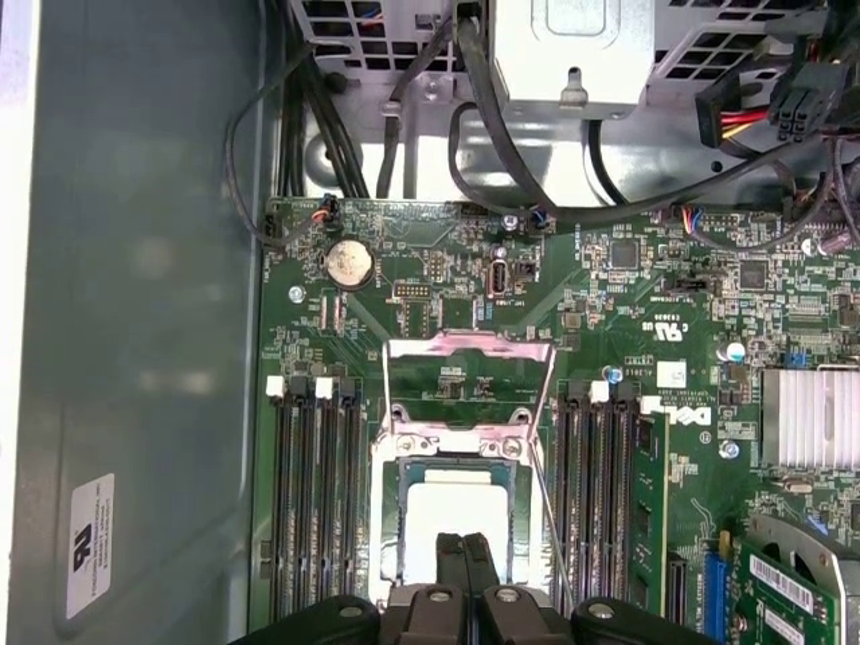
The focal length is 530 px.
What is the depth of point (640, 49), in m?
0.158
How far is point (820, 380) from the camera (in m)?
0.228
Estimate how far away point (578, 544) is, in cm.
23.2
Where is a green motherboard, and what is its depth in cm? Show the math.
Position in the image: (616, 346)
Endpoints: (256, 412), (763, 427)
Size in pixels = sqrt((763 - 256)^2 + (427 - 412)^2) = 507 px
Real size: about 22.6 cm
Distance from the camera = focal length * real size / size in pixels = 530 * 22.6 / 507 = 23.6 cm
